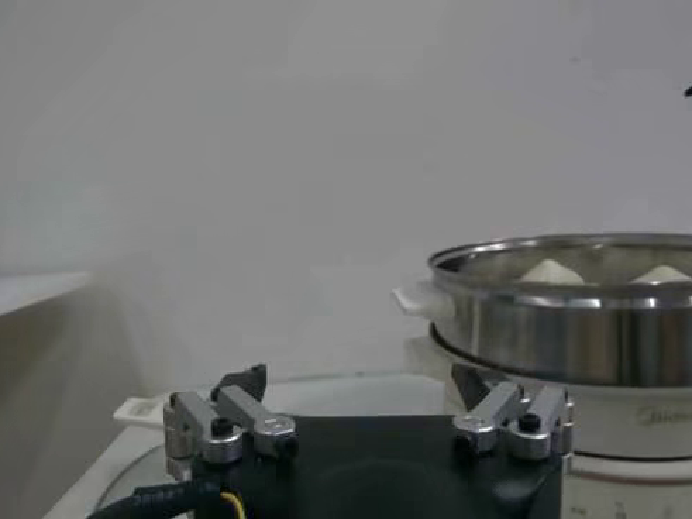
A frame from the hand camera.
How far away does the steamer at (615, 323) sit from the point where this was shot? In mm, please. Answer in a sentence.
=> The distance between the lens and the steamer at (615, 323) is 328mm.
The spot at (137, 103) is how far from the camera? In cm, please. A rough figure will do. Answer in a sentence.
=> The z-distance from the camera to the spot at (137, 103) is 69cm.
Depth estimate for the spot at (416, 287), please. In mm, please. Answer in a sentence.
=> Seen from the camera, the spot at (416, 287) lies at a depth of 454mm.
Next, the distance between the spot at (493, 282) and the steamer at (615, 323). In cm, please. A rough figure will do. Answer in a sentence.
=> The straight-line distance between the spot at (493, 282) and the steamer at (615, 323) is 9cm.
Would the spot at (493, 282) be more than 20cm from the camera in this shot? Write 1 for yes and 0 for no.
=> 1
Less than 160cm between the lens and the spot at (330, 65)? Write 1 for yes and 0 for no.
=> 1
